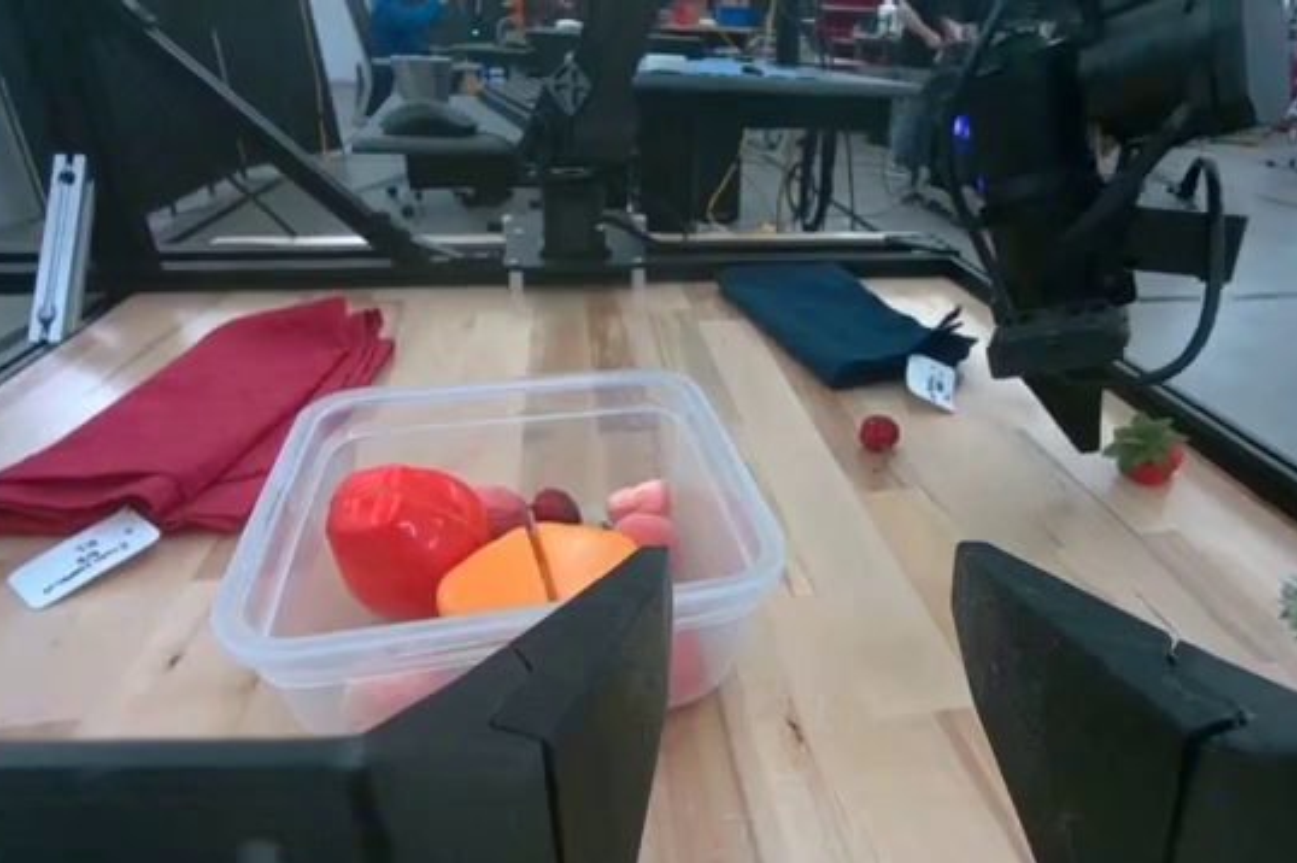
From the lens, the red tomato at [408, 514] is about 29.0 cm away.
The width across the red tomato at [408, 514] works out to 5.2 cm.
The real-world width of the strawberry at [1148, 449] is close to 3.7 cm.
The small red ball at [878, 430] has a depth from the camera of 45.5 cm.
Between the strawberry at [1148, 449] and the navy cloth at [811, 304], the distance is 28.7 cm.
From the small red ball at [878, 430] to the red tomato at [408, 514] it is 26.4 cm.
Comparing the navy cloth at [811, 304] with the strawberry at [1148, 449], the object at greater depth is the navy cloth.
